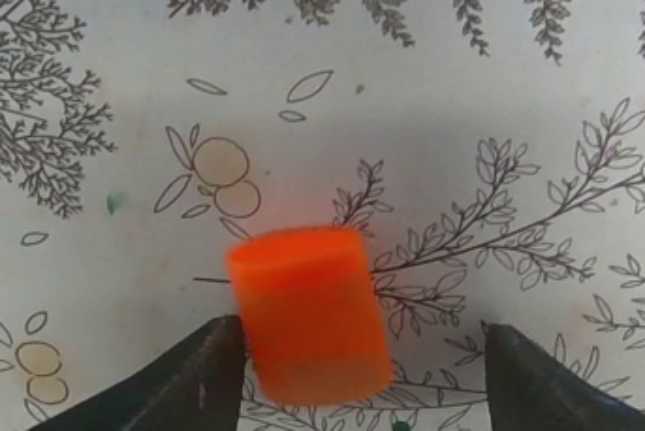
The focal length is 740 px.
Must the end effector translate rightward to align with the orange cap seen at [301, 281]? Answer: No
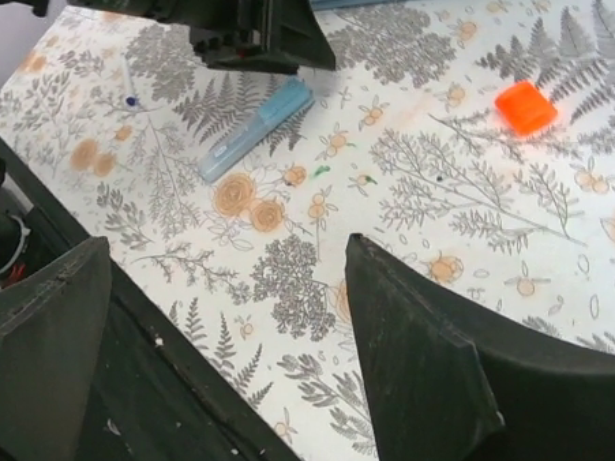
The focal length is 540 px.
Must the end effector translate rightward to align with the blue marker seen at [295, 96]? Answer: Yes
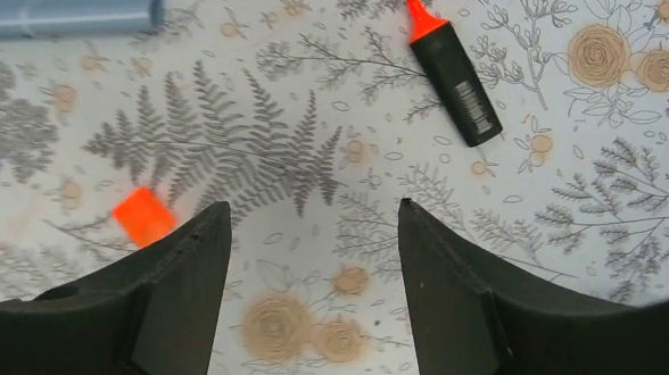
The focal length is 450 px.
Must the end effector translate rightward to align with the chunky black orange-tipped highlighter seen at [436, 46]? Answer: Yes
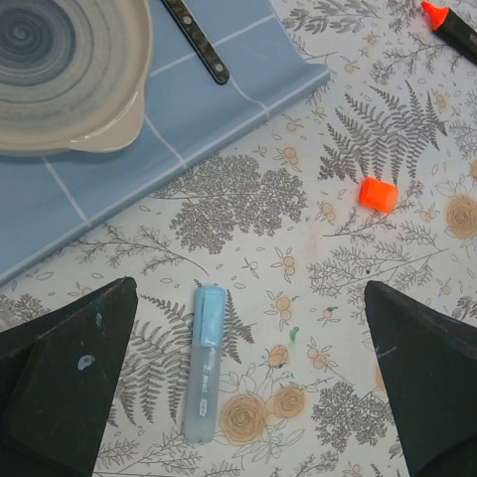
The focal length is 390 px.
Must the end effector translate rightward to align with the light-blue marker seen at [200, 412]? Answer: No
